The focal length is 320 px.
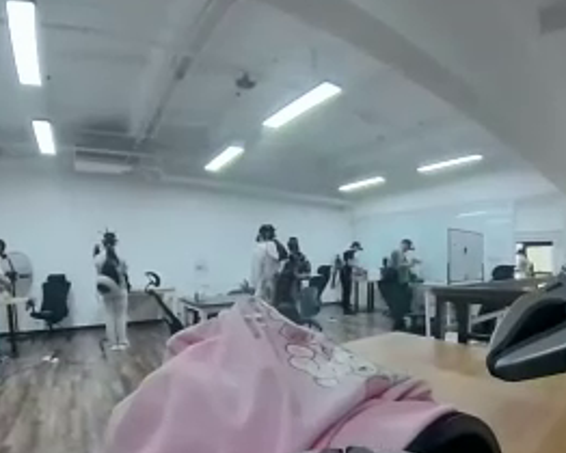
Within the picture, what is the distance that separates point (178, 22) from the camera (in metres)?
3.063

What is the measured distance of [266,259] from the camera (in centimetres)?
331.1

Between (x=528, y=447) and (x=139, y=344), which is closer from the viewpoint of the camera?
(x=528, y=447)

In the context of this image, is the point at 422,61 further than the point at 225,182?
No

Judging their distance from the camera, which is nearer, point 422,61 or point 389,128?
point 422,61

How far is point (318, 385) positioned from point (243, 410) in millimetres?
50

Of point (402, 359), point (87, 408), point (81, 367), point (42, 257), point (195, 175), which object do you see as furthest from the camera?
point (195, 175)

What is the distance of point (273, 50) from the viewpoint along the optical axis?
359.5 cm

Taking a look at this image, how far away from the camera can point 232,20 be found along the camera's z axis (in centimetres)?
312.2

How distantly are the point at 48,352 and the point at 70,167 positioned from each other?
3.053 m

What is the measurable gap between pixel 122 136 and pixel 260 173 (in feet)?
8.001

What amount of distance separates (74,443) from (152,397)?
8.038 feet

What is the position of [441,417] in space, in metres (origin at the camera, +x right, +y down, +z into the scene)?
(0.096, 0.117, 0.163)

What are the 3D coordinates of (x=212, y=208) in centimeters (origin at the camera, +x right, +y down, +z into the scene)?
(-132.5, -35.7, 629.6)

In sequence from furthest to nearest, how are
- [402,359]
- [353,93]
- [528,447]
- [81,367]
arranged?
[353,93]
[81,367]
[402,359]
[528,447]

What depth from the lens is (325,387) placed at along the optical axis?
0.187 meters

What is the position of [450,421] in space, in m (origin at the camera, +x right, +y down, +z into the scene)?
(0.104, 0.123, 0.165)

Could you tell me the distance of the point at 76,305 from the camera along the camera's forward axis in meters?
5.157

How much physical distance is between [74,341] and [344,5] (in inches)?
214.70

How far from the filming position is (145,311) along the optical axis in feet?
17.686

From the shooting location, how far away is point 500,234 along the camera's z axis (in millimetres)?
4771

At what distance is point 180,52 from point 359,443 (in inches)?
155.93

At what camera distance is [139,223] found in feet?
18.889
